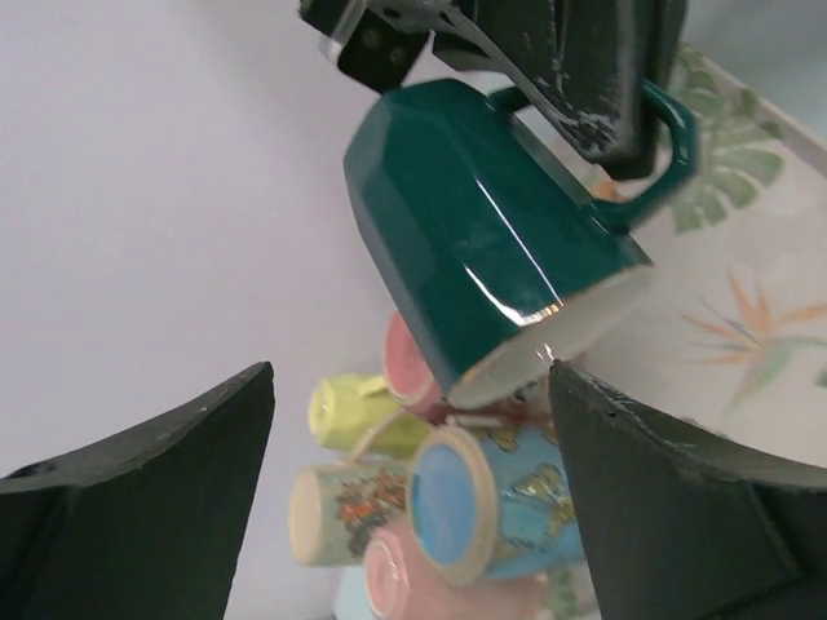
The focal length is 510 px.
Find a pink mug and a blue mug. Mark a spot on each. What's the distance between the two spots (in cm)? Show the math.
Pink mug: pixel (406, 590), depth ≈ 30.8 cm
Blue mug: pixel (489, 497), depth ≈ 25.1 cm
Gap in the image plane ≈ 8.9 cm
Depth gap = 30.8 - 25.1 = 5.7 cm
Total distance = sqrt(gap in the image plane^2 + depth gap^2) = sqrt(8.9^2 + 5.7^2) = 10.6 cm
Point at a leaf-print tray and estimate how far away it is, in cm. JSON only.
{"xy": [721, 349], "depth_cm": 27.5}
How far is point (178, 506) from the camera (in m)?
0.090
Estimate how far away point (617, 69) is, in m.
0.138
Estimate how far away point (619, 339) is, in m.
0.332
